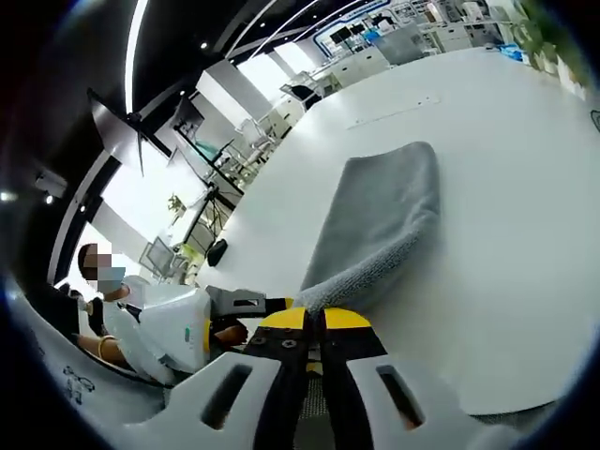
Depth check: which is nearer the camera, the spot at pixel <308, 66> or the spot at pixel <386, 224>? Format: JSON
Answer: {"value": "spot at pixel <386, 224>"}
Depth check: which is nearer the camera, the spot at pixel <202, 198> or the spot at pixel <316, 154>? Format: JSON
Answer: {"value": "spot at pixel <316, 154>"}
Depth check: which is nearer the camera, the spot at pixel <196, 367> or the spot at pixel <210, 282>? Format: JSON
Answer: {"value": "spot at pixel <196, 367>"}
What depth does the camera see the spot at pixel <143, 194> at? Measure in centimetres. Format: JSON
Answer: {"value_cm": 328.8}
